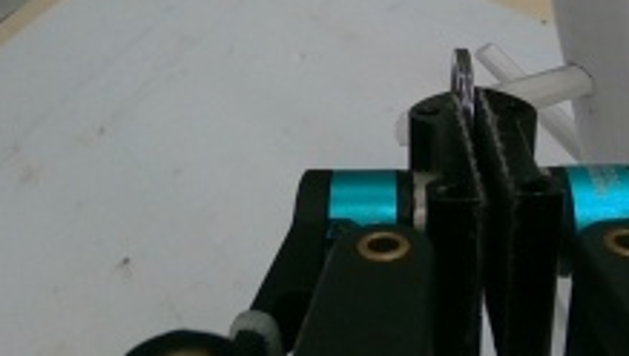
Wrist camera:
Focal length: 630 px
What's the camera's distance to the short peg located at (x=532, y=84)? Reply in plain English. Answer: Maybe 0.123 m.
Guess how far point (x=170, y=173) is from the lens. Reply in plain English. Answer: I'd estimate 0.381 m.
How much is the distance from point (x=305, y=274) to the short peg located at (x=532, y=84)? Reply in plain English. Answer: I get 0.070 m.
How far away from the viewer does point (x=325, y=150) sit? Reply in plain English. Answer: The depth is 0.343 m.
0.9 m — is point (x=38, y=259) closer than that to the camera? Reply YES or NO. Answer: YES
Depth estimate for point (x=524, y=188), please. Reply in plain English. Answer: About 0.078 m.
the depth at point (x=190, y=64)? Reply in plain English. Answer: 0.435 m.
